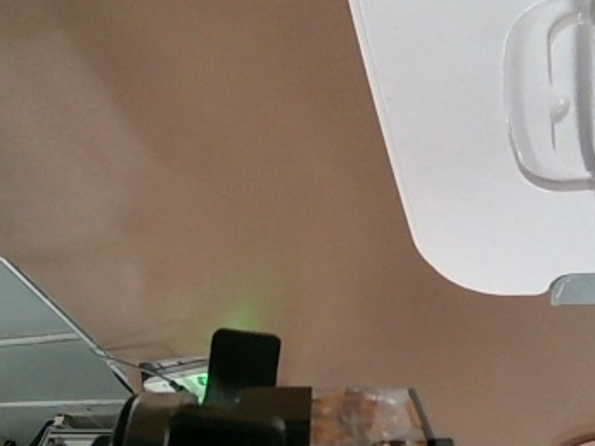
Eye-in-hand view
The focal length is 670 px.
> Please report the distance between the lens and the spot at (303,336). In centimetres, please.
About 84.3 cm.
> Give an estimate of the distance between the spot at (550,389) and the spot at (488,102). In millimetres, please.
Just about 565 mm.
